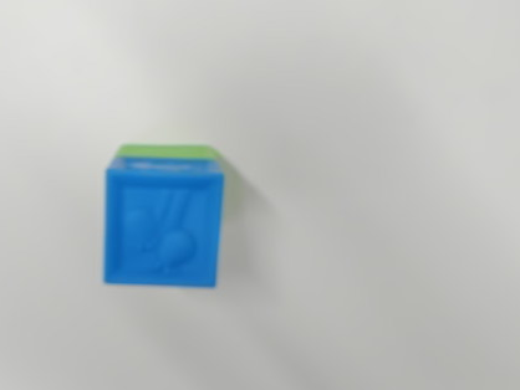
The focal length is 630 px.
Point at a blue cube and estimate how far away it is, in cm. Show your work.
Pixel: (164, 189)
Endpoints: (105, 212), (221, 217)
Apparent size = √((221 - 105)² + (217 - 212)²) = 116 px
True size ≈ 5.3 cm
Depth = focal length × true size / apparent size = 630 × 5.3 / 116 = 28.8 cm
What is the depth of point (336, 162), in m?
0.382
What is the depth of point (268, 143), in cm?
37.8
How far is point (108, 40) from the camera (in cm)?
36.2
